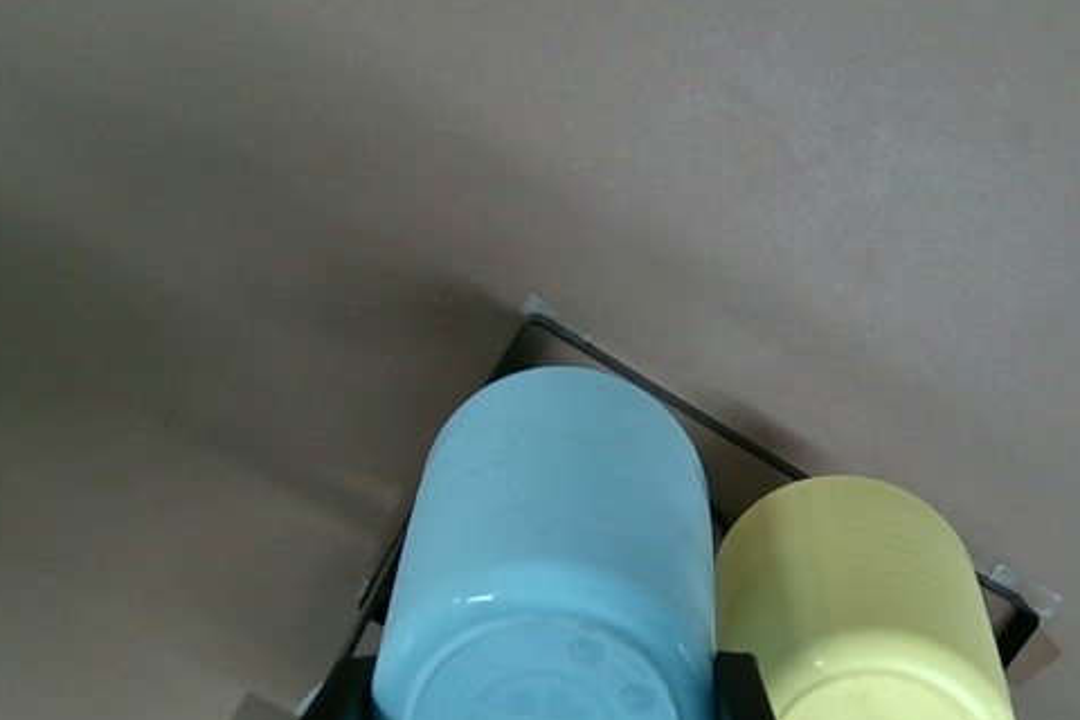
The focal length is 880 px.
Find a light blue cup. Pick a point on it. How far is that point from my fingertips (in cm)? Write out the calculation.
Where the fingertips would meet: pixel (548, 694), depth ≈ 16.4 cm
Light blue cup: pixel (543, 664), depth ≈ 13.4 cm
Forward = object depth - fingertip depth = 13.4 - 16.4 = -3.0 cm
Right of the fingertips ≈ 0.1 cm
Down from the fingertips ≈ -1.6 cm
Distance = √(forward² + right² + down²) = √((-3.0)² + 0.1² + (-1.6)²) = 3.4 cm
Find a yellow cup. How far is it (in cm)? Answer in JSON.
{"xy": [849, 590], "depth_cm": 19.9}
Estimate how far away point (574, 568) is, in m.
0.137
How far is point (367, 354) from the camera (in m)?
0.315
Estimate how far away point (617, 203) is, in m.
0.305
